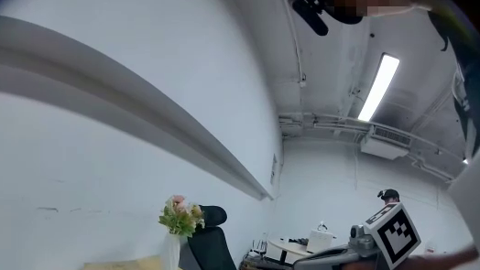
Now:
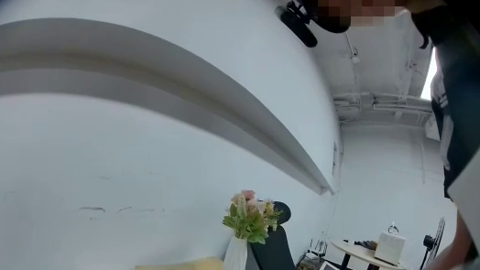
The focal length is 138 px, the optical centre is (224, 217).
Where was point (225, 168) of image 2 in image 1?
[165, 176]
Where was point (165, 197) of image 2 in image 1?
[110, 200]
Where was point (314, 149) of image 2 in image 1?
[250, 161]
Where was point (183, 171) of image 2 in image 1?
[127, 178]
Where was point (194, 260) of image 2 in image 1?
[138, 258]
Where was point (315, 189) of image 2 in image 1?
[255, 195]
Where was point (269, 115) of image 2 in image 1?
[206, 132]
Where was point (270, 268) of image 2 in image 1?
[208, 263]
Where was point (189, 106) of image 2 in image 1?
[136, 121]
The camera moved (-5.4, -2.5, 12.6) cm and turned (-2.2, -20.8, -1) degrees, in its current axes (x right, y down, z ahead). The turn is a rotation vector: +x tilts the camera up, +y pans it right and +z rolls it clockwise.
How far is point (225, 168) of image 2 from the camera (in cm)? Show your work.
Same point in image 1: (165, 176)
Lens distortion: small
With the camera's turn undone = (165, 176) rotated by (2.2, 20.8, 1) degrees = (219, 173)
Disparity in x = 219 − 225 = -6 px, too small to triangulate
Depth ≈ 64.7 cm
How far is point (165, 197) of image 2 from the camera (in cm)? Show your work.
Same point in image 1: (110, 200)
Lens distortion: too large to triangulate
Depth ≈ 49.3 cm
